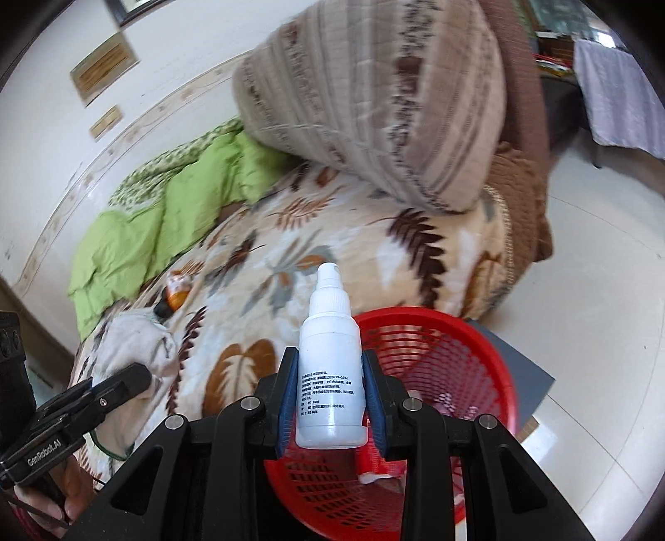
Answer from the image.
### Locate an orange wrapper and estimate the distance from the camera (centimetres).
[177, 291], 46.1cm

### At which pixel can you see the red basket, and how far away, in centimetres?
[449, 362], 22.6cm

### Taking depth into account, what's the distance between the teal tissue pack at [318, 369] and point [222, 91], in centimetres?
teal tissue pack not visible

### So is the white spray bottle further from the camera than 7cm, would you say? Answer yes or no.
yes

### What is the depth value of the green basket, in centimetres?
not visible

